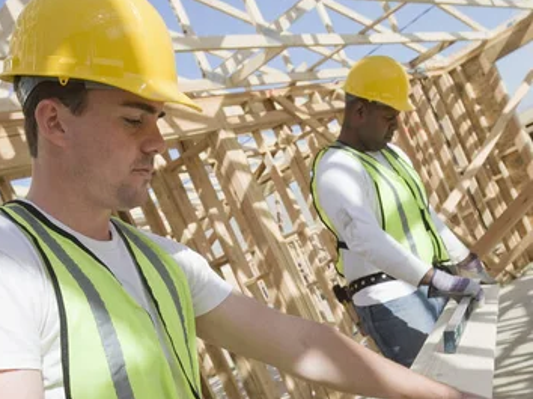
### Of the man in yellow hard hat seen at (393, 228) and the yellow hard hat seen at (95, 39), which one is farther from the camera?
the man in yellow hard hat

